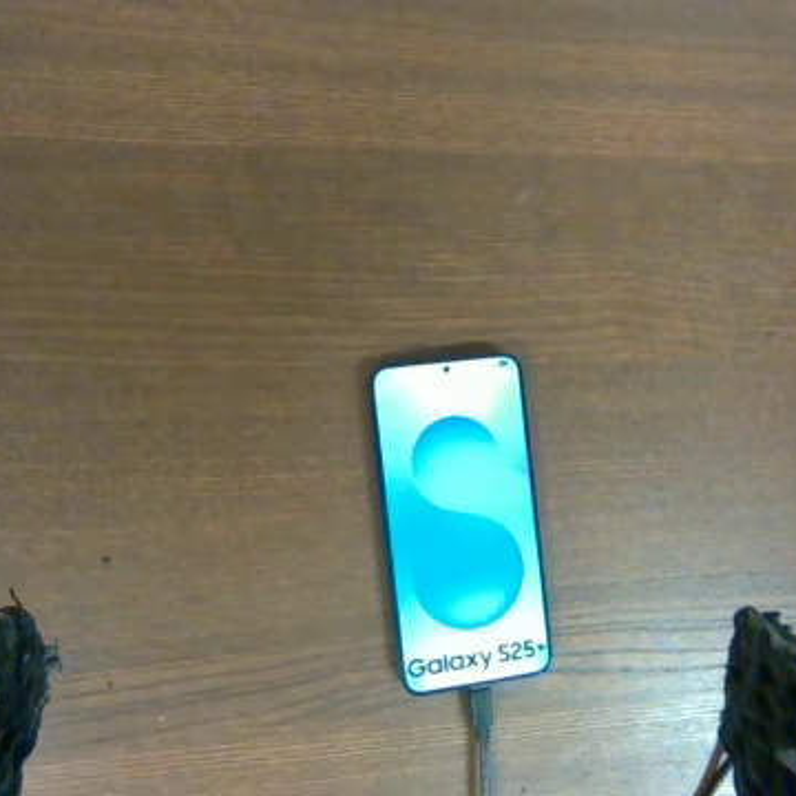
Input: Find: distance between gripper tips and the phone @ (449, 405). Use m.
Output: 0.255m
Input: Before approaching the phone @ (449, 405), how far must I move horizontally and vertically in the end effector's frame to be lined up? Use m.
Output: right by 0.025m and down by 0.083m
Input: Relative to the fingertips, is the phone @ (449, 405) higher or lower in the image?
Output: higher
